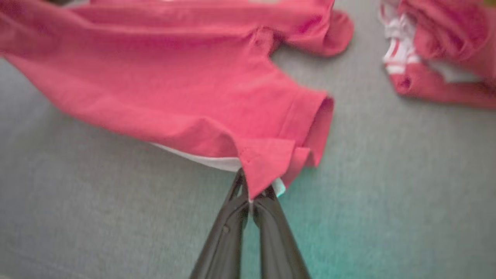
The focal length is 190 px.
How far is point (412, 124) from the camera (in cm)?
14.4
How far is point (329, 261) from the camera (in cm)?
11.3
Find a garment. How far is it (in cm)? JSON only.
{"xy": [155, 68], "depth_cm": 16.2}
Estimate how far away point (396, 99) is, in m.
0.155
